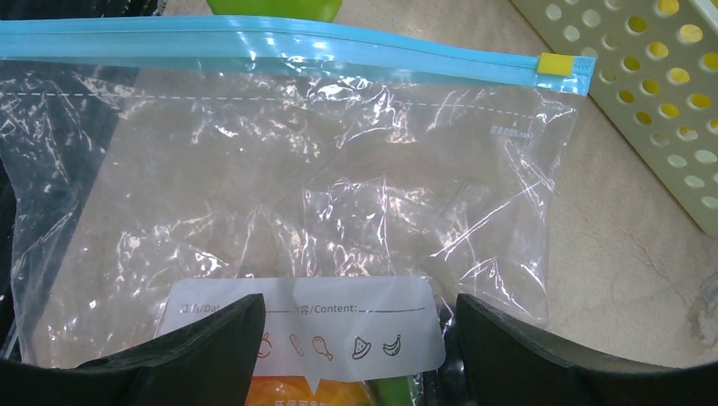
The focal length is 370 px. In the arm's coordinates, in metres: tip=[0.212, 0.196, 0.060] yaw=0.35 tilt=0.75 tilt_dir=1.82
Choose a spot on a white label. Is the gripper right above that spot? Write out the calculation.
White label: at (352, 330)
Going straight down, the gripper lands at: (359, 298)
Offset right in the picture ≈ -0.004 m
Offset up in the picture ≈ -0.011 m
Picture right, in the arm's axes = (cos(yaw), sin(yaw)) = (cos(0.35), sin(0.35)) = (0.939, 0.343)
Picture up, in the arm's axes = (-sin(yaw), cos(yaw)) = (-0.343, 0.939)
Move = offset right · picture right + offset up · picture up = -0.004 · (0.939, 0.343) + (-0.011) · (-0.343, 0.939) = (0.000, -0.012) m
Target = tip + move = (0.212, 0.196) + (0.000, -0.012) = (0.212, 0.184) m
Length of the move = √(0.000² + (-0.012)²) = 0.012 m
Lined up (within 0.02 m)? 0.012 < 0.02, so yes
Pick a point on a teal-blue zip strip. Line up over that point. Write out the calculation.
Teal-blue zip strip: at (198, 37)
Going straight down, the gripper lands at: (359, 298)
Offset right in the picture ≈ -0.065 m
Offset up in the picture ≈ 0.107 m
Picture right, in the arm's axes = (cos(yaw), sin(yaw)) = (cos(0.35), sin(0.35)) = (0.939, 0.343)
Picture up, in the arm's axes = (-sin(yaw), cos(yaw)) = (-0.343, 0.939)
Move = offset right · picture right + offset up · picture up = -0.065 · (0.939, 0.343) + 0.107 · (-0.343, 0.939) = (-0.098, 0.078) m
Target = tip + move = (0.212, 0.196) + (-0.098, 0.078) = (0.114, 0.274) m
Length of the move = √((-0.098)² + 0.078²) = 0.125 m
Lined up to begin with (within 0.02 m)? 0.125 ≥ 0.02, so no
